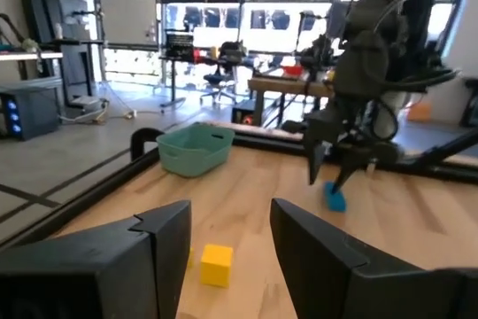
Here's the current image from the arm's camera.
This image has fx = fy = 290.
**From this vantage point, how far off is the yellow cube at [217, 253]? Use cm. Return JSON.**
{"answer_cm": 30.4}

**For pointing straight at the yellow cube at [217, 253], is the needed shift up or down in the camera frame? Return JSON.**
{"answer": "down"}

